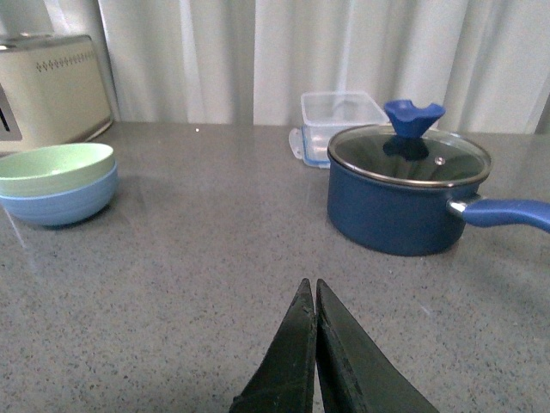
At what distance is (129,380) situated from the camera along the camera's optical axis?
23.7cm

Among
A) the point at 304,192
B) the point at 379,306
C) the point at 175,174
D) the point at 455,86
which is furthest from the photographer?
the point at 455,86

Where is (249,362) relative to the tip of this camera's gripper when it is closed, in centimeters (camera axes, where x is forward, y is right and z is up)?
(14.9, -2.7, -8.9)

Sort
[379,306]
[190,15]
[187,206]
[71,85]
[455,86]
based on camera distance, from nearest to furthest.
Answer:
[379,306] → [187,206] → [71,85] → [190,15] → [455,86]

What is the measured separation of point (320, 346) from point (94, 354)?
0.24 m

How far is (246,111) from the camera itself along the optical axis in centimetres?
76.1

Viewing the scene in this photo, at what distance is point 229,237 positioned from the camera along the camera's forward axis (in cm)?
38.5

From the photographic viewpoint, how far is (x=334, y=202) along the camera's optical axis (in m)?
0.39

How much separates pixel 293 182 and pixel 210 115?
1.135 ft

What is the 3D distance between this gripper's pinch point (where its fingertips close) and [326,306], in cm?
1.6

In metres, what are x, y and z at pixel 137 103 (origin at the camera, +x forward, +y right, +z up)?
(0.747, -0.302, 0.235)

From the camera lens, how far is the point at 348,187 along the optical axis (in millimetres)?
349

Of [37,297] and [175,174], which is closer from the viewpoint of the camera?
[37,297]

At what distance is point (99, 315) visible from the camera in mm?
286

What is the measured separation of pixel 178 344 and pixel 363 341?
22.4cm

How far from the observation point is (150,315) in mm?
287

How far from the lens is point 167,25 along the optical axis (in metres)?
0.67

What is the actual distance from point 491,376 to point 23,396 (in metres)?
0.32

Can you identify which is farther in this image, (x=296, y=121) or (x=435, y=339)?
(x=296, y=121)

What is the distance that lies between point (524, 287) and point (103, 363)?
0.37 meters

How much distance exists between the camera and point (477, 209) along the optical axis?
29.2 cm

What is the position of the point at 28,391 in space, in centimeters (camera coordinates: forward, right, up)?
(23.1, -16.8, -12.3)

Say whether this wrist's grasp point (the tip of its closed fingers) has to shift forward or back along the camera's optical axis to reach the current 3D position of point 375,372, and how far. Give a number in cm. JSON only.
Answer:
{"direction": "back", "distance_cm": 3.6}

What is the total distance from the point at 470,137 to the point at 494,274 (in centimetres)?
45.3

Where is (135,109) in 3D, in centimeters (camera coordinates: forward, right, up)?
(75.6, -31.1, 22.4)

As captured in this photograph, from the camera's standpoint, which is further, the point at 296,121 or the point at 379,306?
the point at 296,121

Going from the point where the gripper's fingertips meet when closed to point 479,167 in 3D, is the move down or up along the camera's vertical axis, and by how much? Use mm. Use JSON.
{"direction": "up", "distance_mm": 65}
